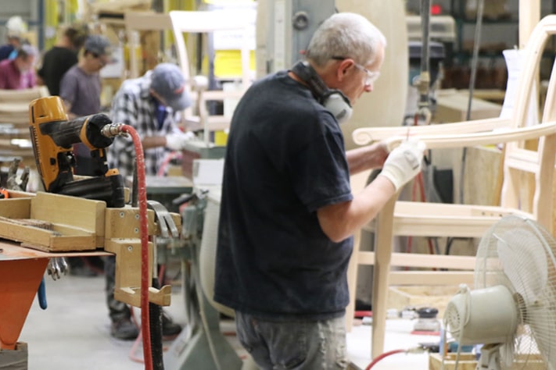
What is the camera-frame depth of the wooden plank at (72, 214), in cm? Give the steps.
Opposite edges: (30, 207), (104, 219)
Physical span across the line of sight ≈ 17.1 cm
Span in pixels = √((104 − 30)² + (219 − 207)²) = 75 px
Focal length ≈ 1720 px
Distance = focal length × physical span ÷ span in pixels = 1720 × 17.1 ÷ 75 = 392.2 cm
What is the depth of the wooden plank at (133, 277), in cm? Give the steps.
Opposite edges: (138, 238), (138, 307)
Physical span across the line of sight ≈ 14.8 cm
Span in pixels = 307 − 238 = 69 px
Distance = focal length × physical span ÷ span in pixels = 1720 × 14.8 ÷ 69 = 368.9 cm
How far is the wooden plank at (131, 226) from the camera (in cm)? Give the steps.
Opposite edges: (104, 224), (154, 222)
Physical span across the line of sight ≈ 11.0 cm
Span in pixels = √((154 − 104)² + (224 − 222)²) = 50 px
Distance = focal length × physical span ÷ span in pixels = 1720 × 11.0 ÷ 50 = 378.4 cm
